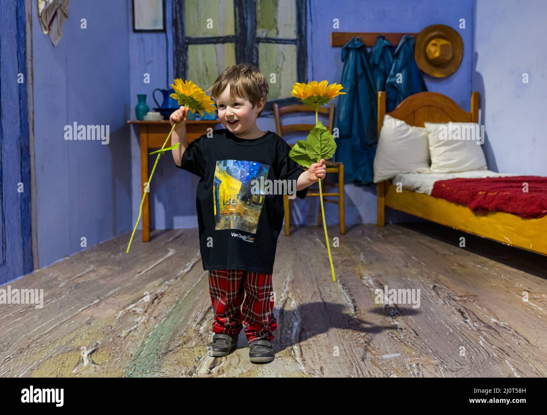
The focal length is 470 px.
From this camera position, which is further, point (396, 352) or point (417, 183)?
point (417, 183)

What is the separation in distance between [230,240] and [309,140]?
35 cm

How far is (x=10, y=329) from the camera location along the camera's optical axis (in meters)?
1.49

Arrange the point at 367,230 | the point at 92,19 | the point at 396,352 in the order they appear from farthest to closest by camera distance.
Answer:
the point at 367,230, the point at 92,19, the point at 396,352

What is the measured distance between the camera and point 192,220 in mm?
3611

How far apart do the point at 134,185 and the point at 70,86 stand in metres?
1.11

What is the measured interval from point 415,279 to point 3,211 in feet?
5.94

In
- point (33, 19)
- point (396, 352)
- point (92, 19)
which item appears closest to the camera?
point (396, 352)

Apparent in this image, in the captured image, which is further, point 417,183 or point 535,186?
point 417,183

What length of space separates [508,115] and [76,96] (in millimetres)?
2814

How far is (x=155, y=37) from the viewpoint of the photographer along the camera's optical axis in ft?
11.5

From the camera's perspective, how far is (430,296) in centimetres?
182

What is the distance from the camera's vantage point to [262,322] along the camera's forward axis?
1330 millimetres

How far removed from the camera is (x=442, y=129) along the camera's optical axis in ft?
11.1

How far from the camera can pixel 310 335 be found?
1.44 meters

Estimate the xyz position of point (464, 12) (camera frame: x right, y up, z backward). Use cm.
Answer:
(149, 153, -368)

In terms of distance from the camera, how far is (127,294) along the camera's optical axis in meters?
1.87

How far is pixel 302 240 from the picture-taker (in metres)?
3.04

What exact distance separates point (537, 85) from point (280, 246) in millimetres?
1901

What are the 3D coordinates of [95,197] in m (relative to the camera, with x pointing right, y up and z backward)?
(-1.10, 0.06, -2.91)

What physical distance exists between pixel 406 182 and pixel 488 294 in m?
1.40

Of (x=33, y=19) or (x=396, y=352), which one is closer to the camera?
(x=396, y=352)

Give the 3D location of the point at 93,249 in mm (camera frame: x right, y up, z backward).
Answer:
(-1058, -246, -2766)
